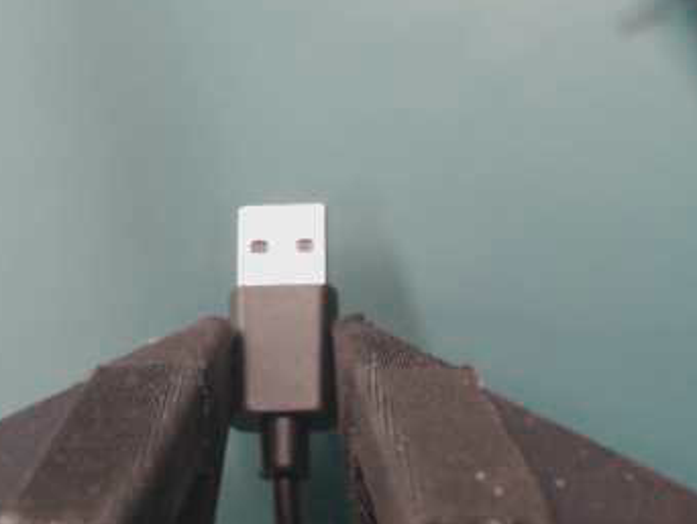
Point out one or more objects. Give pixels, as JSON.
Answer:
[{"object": "thin dark grey USB cable", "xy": [286, 347]}]

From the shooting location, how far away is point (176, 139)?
0.619 feet

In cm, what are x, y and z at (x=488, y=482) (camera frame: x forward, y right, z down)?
(9.5, 1.0, 1.6)

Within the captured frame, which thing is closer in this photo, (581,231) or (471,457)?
(471,457)

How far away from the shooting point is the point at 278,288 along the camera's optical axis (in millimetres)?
164

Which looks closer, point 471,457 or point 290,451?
point 471,457

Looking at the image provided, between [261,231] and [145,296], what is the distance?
24 millimetres

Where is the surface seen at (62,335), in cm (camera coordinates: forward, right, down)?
(17.9, -3.9, 1.0)

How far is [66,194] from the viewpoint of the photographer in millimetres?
188

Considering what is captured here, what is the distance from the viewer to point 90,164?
0.621ft

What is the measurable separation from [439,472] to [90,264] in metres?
0.10

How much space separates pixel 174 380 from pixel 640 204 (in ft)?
0.27

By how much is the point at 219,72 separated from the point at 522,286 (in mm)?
53

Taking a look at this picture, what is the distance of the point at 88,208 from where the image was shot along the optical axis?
0.19m

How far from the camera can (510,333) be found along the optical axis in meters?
0.18

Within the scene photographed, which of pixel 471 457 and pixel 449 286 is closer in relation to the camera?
pixel 471 457

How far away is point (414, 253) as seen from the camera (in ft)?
0.59

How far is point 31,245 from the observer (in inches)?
7.29
